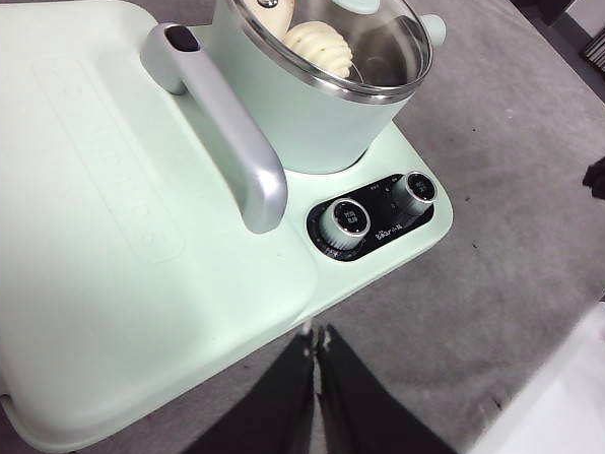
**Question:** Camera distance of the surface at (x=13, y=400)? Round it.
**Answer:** 0.20m

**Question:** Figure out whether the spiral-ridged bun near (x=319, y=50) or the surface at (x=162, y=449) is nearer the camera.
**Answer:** The surface at (x=162, y=449)

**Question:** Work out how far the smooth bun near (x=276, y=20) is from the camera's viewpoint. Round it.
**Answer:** 0.33m

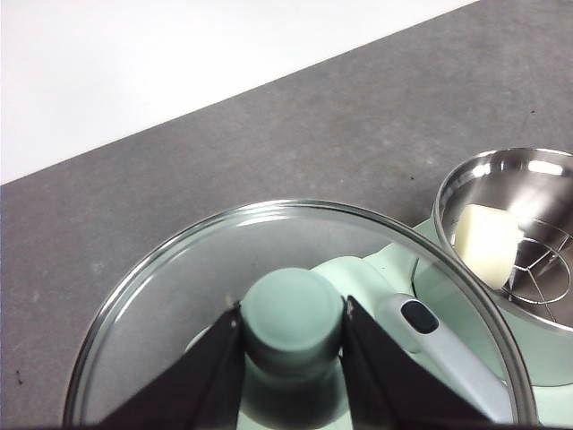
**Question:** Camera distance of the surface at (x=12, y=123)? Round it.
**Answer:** 0.48m

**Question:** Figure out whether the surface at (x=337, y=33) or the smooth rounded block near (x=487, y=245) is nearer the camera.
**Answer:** The smooth rounded block near (x=487, y=245)

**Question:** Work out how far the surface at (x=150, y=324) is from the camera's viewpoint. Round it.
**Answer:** 0.17m

